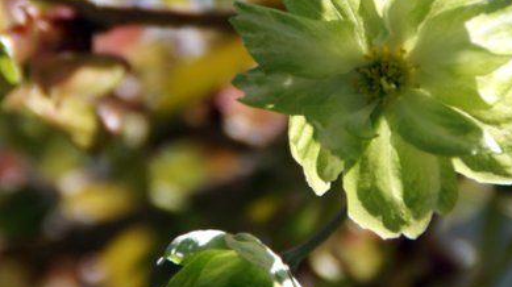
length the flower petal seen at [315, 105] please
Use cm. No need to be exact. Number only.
2
